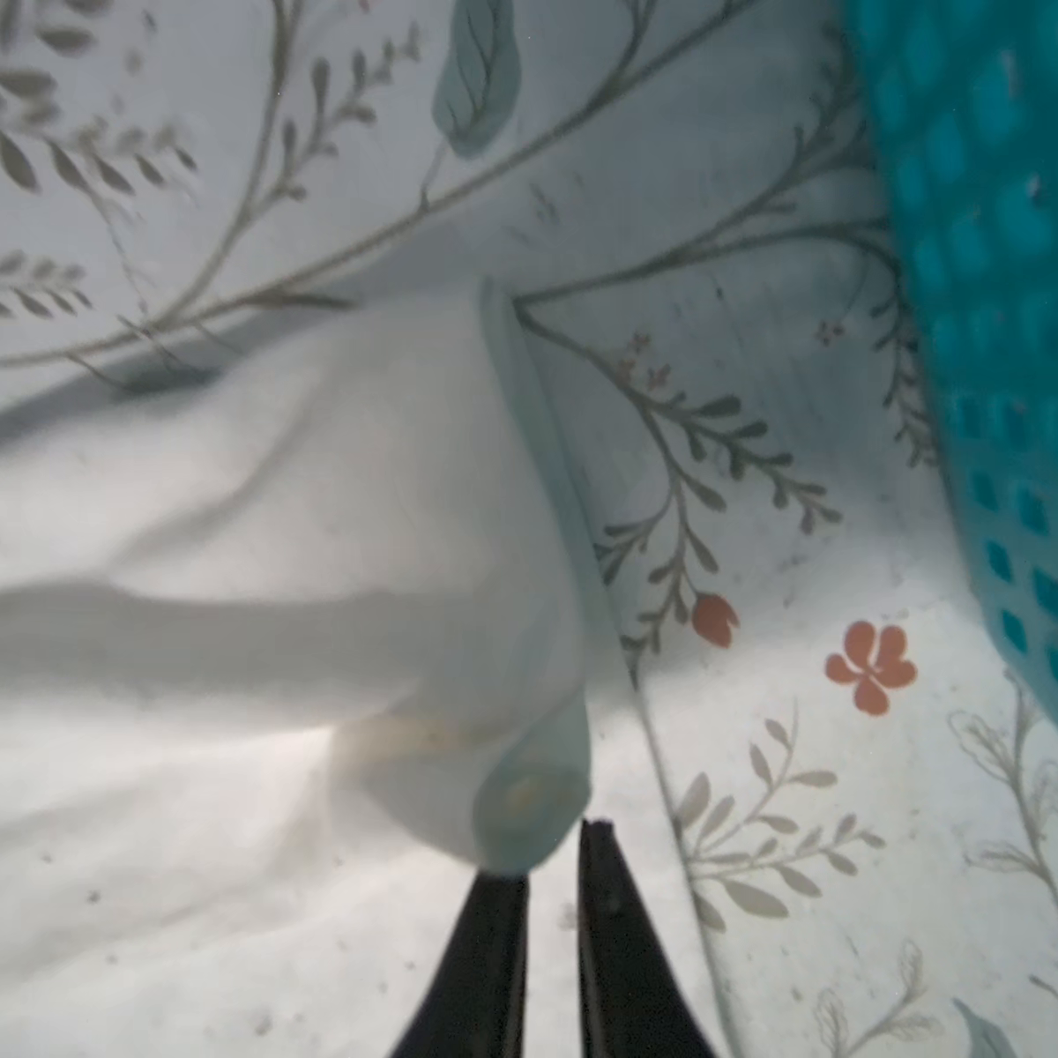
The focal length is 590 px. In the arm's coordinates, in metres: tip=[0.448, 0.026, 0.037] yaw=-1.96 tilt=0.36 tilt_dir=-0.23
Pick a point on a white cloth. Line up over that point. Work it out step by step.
White cloth: at (6, 729)
Spot straight below the gripper: (557, 765)
Error right in the image ≈ -0.102 m
Error up in the image ≈ 0.011 m
Image right, in the arm's axes = (cos(yaw), sin(yaw)) = (cos(-1.96), sin(-1.96)) = (-0.379, -0.925)
Image up, in the arm's axes = (-sin(yaw), cos(yaw)) = (0.925, -0.379)
Move = error right · image right + error up · image up = -0.102 · (-0.379, -0.925) + 0.011 · (0.925, -0.379) = (0.049, 0.090) m
Target = tip + move = (0.448, 0.026) + (0.049, 0.090) = (0.497, 0.116) m
Length of the move = √(0.049² + 0.090²) = 0.102 m
Lined up before the move (within 0.02 m)? 0.102 ≥ 0.02, so no
